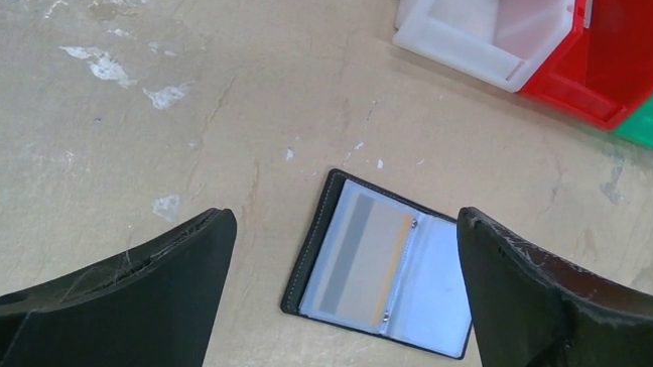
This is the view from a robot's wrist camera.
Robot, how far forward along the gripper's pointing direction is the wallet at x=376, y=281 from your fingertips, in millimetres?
58
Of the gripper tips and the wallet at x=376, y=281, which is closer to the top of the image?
The gripper tips
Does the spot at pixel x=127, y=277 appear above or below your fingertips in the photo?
Below
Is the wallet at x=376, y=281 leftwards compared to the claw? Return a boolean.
False
